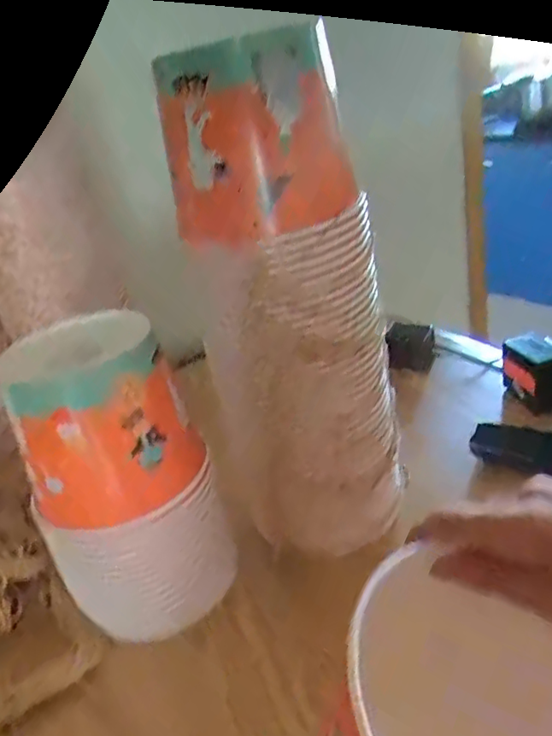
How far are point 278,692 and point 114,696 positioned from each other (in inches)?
5.38

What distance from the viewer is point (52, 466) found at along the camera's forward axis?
1.538ft

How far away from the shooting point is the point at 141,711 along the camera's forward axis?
46.8 cm

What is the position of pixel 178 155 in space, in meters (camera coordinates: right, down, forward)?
(-0.076, -0.164, 0.453)

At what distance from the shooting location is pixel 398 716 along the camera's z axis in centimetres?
40.7

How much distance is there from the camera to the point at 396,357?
0.90 meters

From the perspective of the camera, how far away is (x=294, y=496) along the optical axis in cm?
54.5

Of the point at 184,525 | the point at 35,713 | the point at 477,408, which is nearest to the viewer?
the point at 35,713

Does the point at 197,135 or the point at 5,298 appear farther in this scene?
the point at 5,298

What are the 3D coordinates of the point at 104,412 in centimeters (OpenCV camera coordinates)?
(-13.5, 3.5, 46.0)

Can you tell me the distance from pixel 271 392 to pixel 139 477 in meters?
0.13

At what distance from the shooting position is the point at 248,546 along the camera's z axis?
0.56m

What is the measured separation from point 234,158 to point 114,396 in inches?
7.96

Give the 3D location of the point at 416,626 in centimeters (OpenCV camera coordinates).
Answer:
(9.8, 18.0, 40.8)

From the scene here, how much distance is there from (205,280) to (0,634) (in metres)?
0.38

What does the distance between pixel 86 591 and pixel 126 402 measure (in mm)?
203

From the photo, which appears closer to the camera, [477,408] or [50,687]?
[50,687]

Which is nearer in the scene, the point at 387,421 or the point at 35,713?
the point at 35,713

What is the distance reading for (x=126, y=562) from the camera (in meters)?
0.55

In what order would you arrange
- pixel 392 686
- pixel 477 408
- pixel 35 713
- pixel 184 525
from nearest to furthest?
pixel 392 686, pixel 35 713, pixel 184 525, pixel 477 408

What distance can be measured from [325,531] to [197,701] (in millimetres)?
177

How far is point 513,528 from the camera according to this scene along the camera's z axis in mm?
300

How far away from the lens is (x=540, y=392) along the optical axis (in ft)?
2.36
